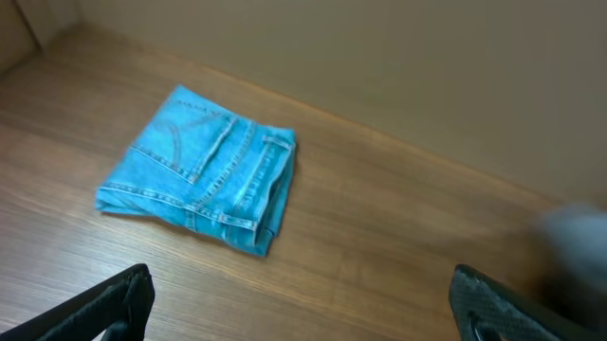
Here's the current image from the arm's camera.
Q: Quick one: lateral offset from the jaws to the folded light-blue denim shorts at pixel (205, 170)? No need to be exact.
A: Estimate: 15 cm left.
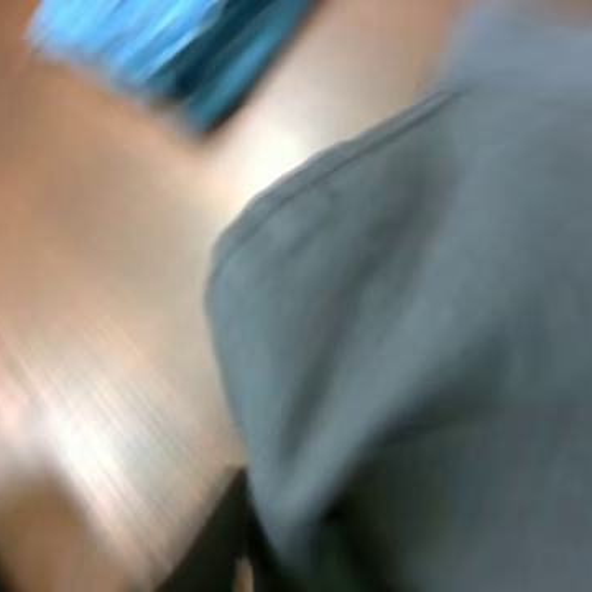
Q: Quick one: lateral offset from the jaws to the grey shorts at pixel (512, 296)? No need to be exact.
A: Estimate: 15 cm right.
